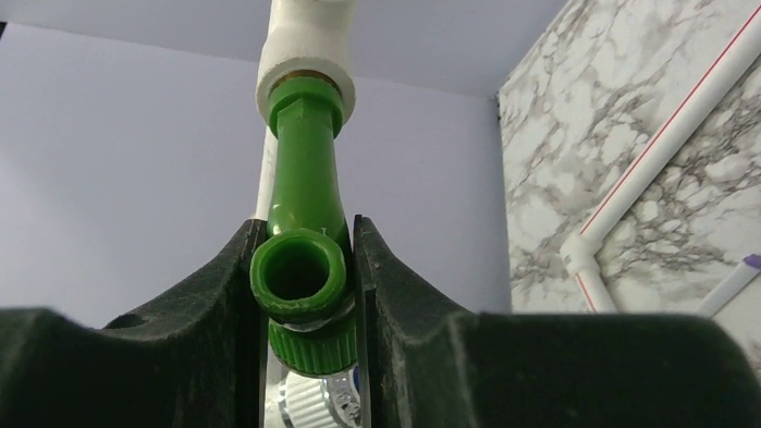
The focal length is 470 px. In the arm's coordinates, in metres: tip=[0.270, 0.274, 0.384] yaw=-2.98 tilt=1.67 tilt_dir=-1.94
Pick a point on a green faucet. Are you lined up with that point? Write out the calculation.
Green faucet: pixel (305, 178)
Spot straight below the gripper: right of the picture
Offset right in the picture ≈ 0.018 m, after correcting for the viewing angle (in raw pixels, the point is left of the landing spot)
Offset up in the picture ≈ -0.006 m
Picture right, in the arm's axes = (cos(yaw), sin(yaw)) = (cos(-2.98), sin(-2.98)) = (-0.987, -0.161)
Picture up, in the arm's axes = (-sin(yaw), cos(yaw)) = (0.161, -0.987)
Move = offset right × picture right + offset up × picture up = 0.018 × (-0.987, -0.161) + (-0.006) × (0.161, -0.987) = (-0.019, 0.003) m
New position = tip + move = (0.270, 0.274) + (-0.019, 0.003) = (0.251, 0.277) m
Length of the move = √((-0.019)² + 0.003²) = 0.019 m
Lined up (within 0.02 m)? 0.019 < 0.02, so yes
